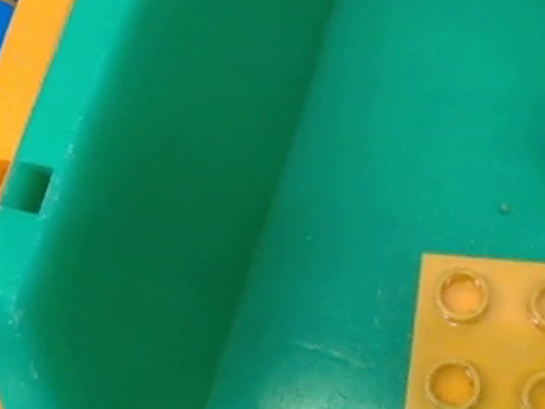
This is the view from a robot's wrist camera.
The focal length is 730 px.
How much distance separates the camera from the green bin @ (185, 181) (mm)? 126 millimetres.
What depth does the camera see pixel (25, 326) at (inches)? 3.7 inches.
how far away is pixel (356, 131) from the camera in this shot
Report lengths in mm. 170 millimetres.
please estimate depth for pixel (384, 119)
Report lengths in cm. 16.9 centimetres.
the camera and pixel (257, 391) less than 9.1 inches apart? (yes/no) Yes.
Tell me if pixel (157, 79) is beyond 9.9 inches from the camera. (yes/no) No.
